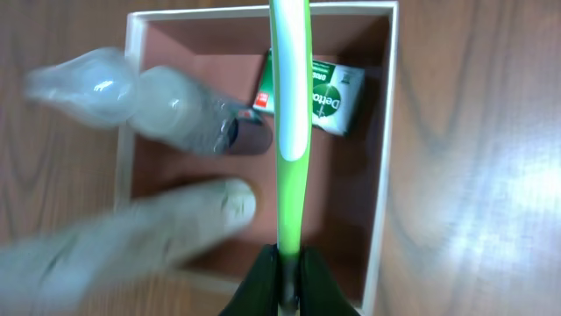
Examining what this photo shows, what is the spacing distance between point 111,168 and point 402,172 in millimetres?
310

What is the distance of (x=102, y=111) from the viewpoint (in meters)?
0.125

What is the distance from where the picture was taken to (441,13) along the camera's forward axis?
24.0 cm

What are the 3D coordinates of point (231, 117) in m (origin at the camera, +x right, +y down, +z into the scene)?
(-0.034, -0.027, 0.187)

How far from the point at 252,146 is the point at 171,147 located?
0.305 feet

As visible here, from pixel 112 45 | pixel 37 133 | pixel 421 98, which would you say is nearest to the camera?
pixel 421 98

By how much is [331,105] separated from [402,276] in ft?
0.528

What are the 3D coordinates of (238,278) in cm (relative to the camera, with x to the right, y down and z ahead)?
(-3.2, 8.6, 20.3)

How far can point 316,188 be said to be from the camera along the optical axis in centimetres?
26.5

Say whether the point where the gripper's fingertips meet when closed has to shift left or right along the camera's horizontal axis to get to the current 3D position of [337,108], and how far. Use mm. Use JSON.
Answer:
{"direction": "right", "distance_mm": 45}

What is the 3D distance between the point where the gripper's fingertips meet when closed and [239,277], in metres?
0.125

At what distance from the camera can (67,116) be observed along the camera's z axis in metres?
0.339

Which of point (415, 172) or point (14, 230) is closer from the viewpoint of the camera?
point (415, 172)

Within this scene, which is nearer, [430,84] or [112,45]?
[430,84]

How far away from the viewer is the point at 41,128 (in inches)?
13.75

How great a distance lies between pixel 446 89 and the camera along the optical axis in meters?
0.239

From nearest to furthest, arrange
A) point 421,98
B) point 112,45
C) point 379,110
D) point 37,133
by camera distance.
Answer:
point 379,110 → point 421,98 → point 112,45 → point 37,133

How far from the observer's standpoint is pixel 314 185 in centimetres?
26.6

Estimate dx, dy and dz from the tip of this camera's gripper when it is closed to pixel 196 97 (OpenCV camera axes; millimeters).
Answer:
(-51, -71, 77)

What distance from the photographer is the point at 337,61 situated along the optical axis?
0.259 metres

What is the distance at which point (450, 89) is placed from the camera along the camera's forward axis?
23.9cm

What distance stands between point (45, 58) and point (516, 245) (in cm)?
53.3

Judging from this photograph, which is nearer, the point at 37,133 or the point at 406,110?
the point at 406,110

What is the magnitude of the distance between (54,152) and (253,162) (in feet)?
0.850

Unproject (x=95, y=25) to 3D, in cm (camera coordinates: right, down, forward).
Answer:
(-21.9, -15.6, 32.8)

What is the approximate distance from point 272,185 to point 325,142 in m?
0.066

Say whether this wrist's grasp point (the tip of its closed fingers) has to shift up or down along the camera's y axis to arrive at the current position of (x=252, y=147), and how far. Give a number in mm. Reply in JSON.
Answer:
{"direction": "up", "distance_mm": 43}
